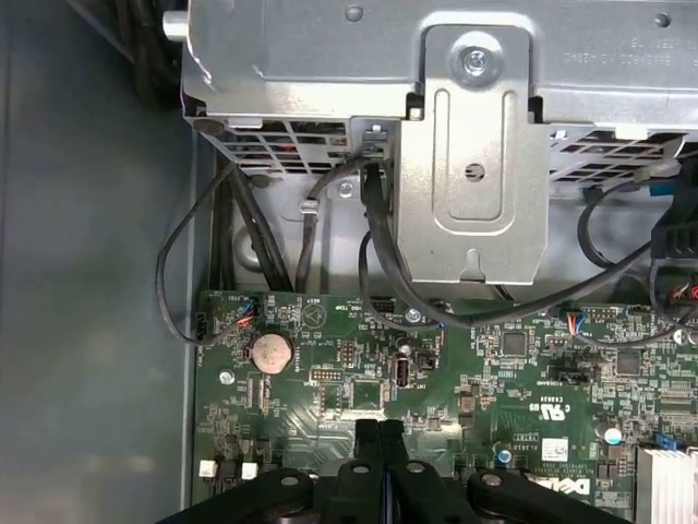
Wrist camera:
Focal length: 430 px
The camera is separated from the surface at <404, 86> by 5.6 inches.
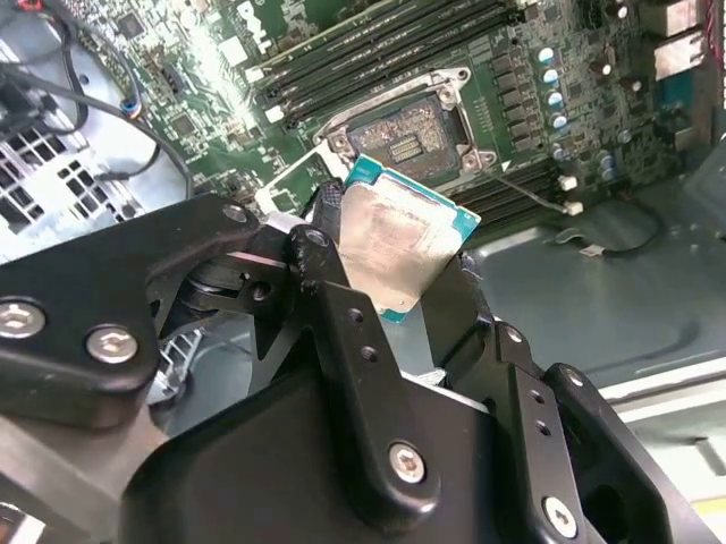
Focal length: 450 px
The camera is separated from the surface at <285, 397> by 2.8 inches.
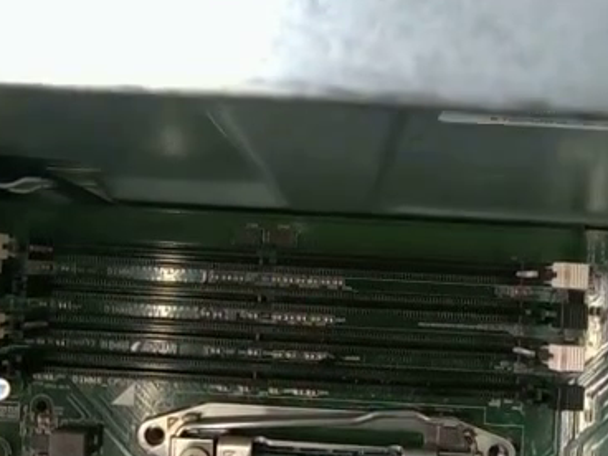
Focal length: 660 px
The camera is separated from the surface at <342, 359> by 7.0 inches.
